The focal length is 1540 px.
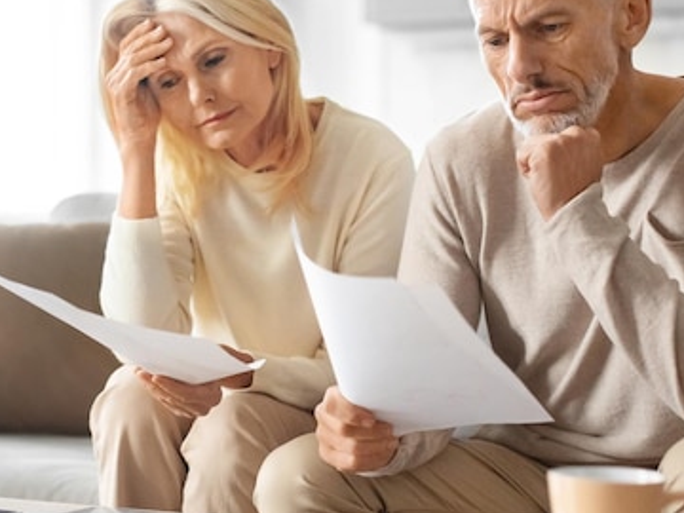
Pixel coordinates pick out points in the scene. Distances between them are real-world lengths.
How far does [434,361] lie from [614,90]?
21.4 inches

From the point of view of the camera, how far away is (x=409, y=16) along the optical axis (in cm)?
489

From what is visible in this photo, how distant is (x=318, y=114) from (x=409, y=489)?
2.21 feet

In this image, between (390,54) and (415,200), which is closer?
(415,200)

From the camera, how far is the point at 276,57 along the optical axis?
2175 millimetres

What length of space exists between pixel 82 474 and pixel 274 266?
503 millimetres

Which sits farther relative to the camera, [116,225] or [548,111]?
[116,225]

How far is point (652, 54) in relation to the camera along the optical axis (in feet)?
16.0

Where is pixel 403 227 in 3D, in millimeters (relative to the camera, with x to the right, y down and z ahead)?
(84, -40, 2110)

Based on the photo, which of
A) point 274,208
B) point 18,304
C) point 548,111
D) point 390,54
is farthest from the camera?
point 390,54

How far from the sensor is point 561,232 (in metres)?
1.58

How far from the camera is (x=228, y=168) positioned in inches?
85.6

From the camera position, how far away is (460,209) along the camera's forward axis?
6.05ft

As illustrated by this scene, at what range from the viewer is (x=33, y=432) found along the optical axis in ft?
9.13

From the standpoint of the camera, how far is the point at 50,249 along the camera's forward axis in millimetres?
2813

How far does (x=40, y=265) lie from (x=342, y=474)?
1238 millimetres

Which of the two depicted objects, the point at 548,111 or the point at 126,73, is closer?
the point at 548,111

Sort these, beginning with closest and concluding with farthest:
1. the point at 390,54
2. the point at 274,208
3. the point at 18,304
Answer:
the point at 274,208
the point at 18,304
the point at 390,54

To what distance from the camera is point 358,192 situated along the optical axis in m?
2.11

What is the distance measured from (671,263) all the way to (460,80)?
3526mm

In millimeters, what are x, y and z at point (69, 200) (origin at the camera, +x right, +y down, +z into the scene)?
(-537, -110, 3007)

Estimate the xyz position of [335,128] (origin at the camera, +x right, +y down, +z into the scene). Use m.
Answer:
(-0.01, -0.18, 2.17)

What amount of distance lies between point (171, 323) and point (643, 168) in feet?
2.44
